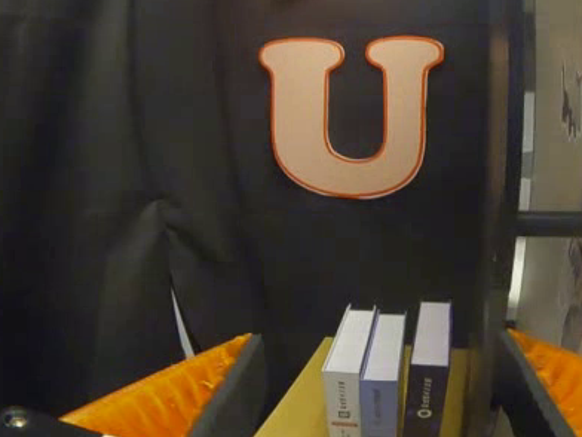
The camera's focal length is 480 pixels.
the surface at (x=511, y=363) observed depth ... 5.1 in
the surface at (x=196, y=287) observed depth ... 36.8 in
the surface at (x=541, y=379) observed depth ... 4.4 in
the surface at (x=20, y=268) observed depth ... 24.8 in
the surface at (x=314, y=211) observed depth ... 33.4 in
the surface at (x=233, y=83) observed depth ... 32.4 in
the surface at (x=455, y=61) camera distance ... 27.3 in
